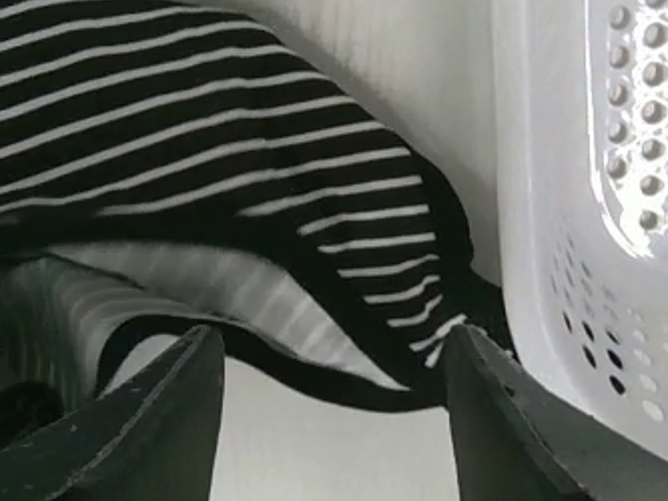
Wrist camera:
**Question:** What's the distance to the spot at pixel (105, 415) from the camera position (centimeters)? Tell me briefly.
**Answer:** Approximately 9.8 cm.

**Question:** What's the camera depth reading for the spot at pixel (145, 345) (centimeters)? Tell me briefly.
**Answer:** Somewhere near 22.9 cm.

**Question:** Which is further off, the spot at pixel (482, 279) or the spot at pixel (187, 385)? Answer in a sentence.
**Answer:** The spot at pixel (482, 279) is further.

